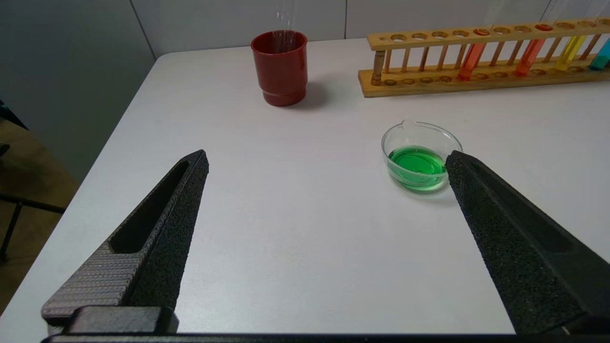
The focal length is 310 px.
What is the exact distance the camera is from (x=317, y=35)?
631 millimetres

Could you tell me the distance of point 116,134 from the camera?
0.457m

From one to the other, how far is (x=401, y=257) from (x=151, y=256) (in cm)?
26.9

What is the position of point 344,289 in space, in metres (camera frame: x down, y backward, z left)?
(0.111, -0.284, -0.040)

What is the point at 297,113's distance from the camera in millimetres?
467

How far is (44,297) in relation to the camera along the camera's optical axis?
0.297 metres

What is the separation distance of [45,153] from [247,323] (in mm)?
1901

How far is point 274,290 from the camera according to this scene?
28.7 cm

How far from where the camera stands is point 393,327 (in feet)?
0.850

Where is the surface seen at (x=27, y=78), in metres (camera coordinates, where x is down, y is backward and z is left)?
(-0.208, -0.698, 0.629)

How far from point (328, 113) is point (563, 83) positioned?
379mm

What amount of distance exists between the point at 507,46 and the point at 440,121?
0.276m

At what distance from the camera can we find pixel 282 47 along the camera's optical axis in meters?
0.485

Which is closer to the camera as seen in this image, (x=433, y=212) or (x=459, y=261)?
(x=459, y=261)

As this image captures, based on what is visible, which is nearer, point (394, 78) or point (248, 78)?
point (394, 78)

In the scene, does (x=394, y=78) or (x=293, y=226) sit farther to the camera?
(x=394, y=78)

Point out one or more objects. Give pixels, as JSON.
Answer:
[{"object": "beaker", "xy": [421, 136]}]

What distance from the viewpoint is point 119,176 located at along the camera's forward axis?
1.307 ft
